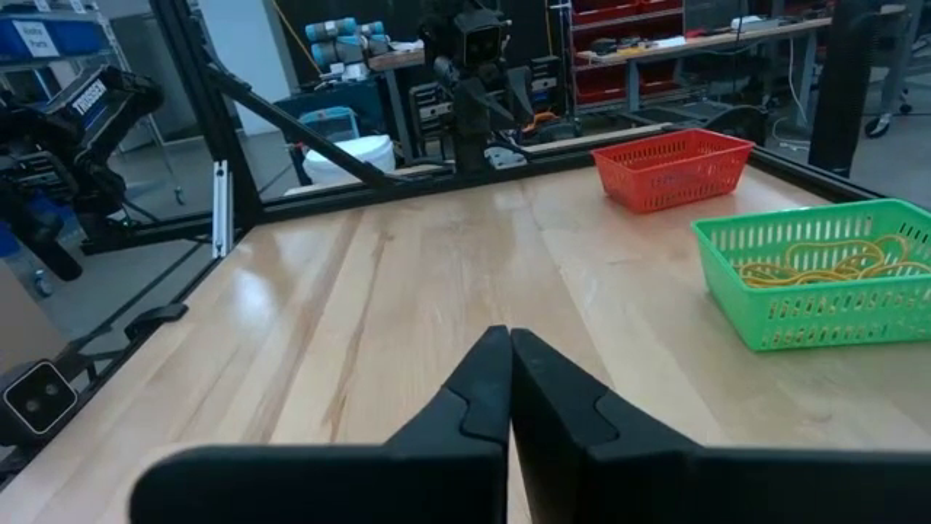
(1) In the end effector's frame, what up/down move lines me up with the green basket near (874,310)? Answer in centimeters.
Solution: Go 7.0 centimeters down.
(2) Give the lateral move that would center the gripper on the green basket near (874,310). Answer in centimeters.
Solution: About 23.6 centimeters to the right.
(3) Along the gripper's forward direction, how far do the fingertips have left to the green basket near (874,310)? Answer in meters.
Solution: 0.161 meters along the approach axis.
